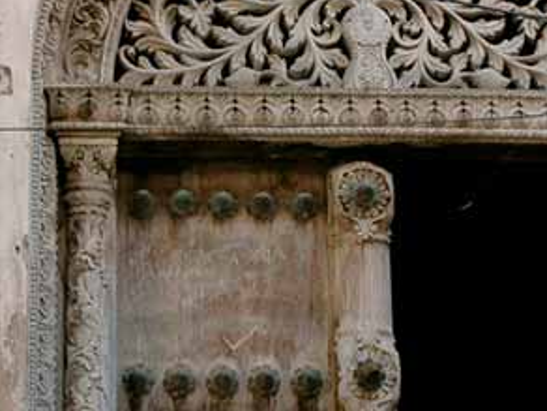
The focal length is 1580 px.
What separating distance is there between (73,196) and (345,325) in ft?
3.81

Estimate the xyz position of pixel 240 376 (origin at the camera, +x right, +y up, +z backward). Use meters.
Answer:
(-0.13, -0.66, -6.15)

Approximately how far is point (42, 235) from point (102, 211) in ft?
0.97

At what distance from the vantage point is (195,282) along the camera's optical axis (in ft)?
20.5

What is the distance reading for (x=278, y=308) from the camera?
6256 millimetres

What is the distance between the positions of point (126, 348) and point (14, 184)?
0.81 m

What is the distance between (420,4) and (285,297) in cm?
129

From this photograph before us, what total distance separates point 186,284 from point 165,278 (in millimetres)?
84

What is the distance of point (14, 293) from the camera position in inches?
223

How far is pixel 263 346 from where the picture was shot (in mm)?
6206

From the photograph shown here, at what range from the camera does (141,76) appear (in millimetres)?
6157

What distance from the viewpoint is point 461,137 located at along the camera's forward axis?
624 cm

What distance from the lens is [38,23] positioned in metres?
5.98

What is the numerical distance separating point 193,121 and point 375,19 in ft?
2.80

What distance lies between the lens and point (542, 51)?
6393 mm

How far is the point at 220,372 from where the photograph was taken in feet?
20.0

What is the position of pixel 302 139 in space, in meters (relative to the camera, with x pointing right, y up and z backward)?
(0.11, 0.26, -6.17)

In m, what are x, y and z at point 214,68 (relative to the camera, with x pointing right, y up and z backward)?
(-0.23, 0.54, -6.19)
